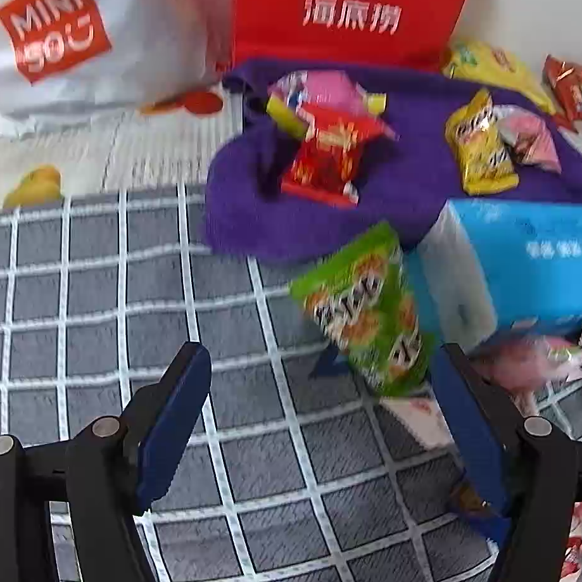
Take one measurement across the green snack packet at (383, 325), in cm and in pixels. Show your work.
Actual size ≈ 8.4 cm
Edges: (335, 253), (423, 385)
Size in pixels = √((423 - 335)² + (385 - 253)²) = 159 px
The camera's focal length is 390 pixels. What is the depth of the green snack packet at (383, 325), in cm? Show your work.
Distance = focal length · actual size / size in pixels = 390 · 8.4 / 159 = 20.6 cm
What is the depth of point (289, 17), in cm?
31.8
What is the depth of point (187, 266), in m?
0.23
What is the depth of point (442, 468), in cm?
17.9
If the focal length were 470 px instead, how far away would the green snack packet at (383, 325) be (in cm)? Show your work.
Distance = focal length · actual size / size in pixels = 470 · 8.4 / 159 = 24.8 cm
